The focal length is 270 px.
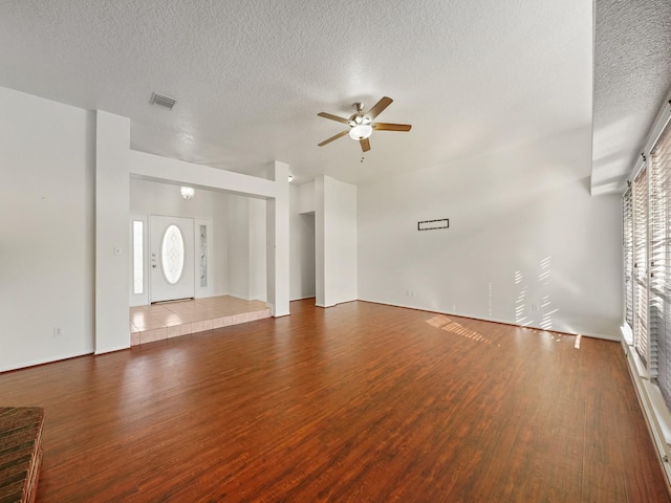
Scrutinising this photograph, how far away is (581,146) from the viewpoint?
3.90 m

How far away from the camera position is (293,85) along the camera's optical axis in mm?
2844

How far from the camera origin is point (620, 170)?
9.76 feet

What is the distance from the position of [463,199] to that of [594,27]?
13.7 feet

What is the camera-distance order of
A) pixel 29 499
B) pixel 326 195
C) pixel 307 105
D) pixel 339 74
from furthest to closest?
1. pixel 326 195
2. pixel 307 105
3. pixel 339 74
4. pixel 29 499

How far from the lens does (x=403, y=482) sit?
1.48m

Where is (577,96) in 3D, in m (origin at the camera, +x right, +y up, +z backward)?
(2.76, 1.76, -3.04)

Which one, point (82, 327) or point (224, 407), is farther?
point (82, 327)

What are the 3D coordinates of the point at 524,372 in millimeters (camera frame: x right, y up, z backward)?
(1993, -1276, -2811)

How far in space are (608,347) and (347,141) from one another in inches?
182

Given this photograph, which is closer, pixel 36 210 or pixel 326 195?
pixel 36 210

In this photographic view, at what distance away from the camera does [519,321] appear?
14.8 feet

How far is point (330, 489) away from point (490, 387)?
6.04ft

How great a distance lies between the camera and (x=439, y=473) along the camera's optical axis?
1.55m

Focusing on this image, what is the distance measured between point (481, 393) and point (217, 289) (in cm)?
623

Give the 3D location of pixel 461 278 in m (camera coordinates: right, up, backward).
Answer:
(2.46, -0.52, -5.19)

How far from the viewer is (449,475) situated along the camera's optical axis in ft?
5.04

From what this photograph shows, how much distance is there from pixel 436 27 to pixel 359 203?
5026mm

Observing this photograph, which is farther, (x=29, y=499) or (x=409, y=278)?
(x=409, y=278)

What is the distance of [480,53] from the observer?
239cm

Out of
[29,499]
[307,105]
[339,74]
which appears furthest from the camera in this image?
[307,105]

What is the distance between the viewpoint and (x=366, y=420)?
2031mm

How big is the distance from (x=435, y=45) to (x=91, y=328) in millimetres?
4935
